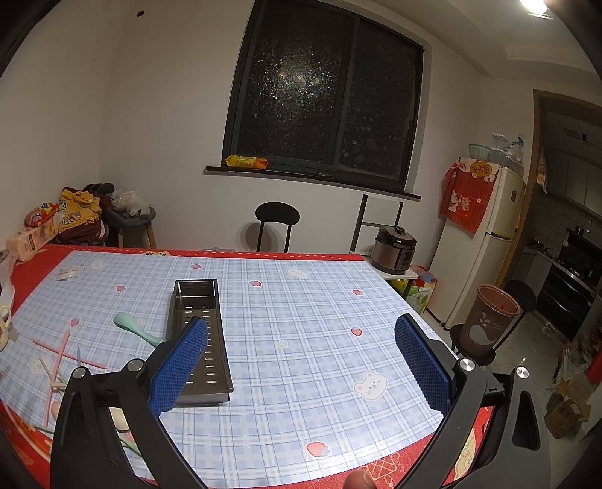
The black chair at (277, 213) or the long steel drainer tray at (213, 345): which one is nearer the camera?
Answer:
the long steel drainer tray
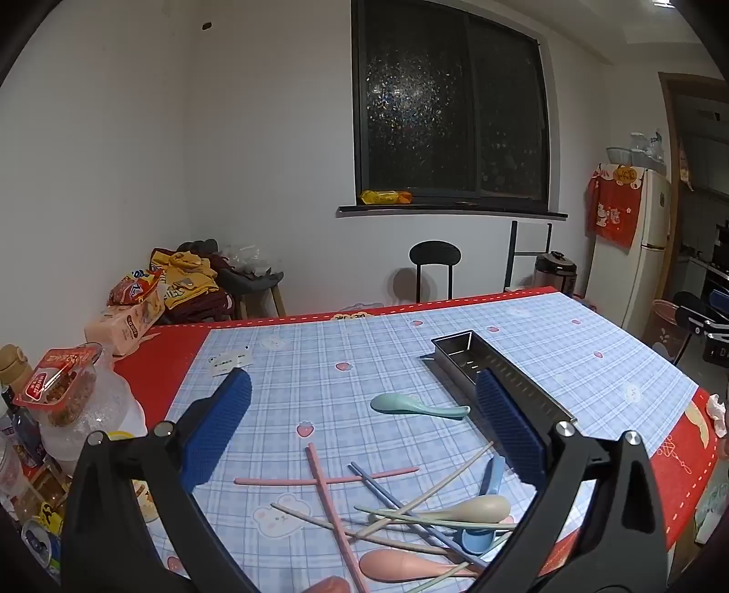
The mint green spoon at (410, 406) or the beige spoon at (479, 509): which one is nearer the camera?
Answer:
the beige spoon
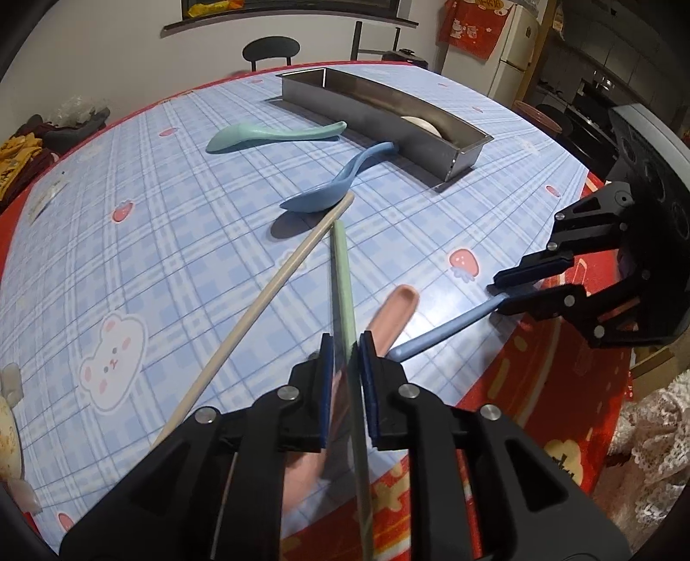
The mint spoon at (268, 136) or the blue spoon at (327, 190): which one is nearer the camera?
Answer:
the blue spoon
